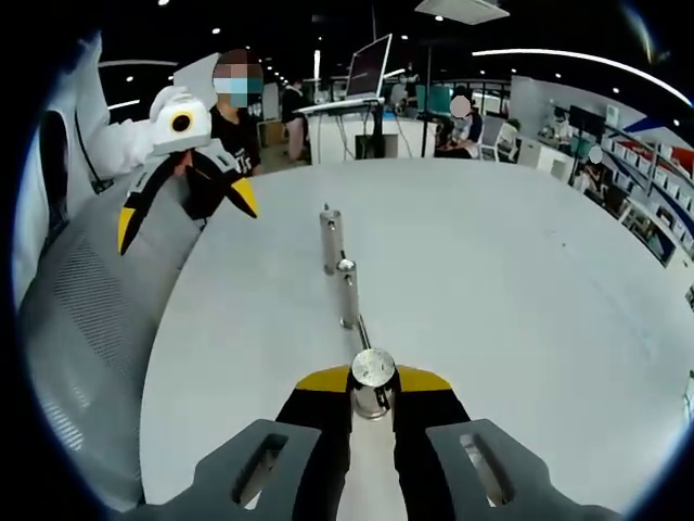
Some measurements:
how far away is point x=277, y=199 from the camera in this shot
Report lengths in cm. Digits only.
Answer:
40.1
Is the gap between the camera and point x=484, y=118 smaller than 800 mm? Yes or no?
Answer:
no
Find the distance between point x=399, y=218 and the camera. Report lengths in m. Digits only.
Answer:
0.326
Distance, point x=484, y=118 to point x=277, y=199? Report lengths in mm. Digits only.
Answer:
2663
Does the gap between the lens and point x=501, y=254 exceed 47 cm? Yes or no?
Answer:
no
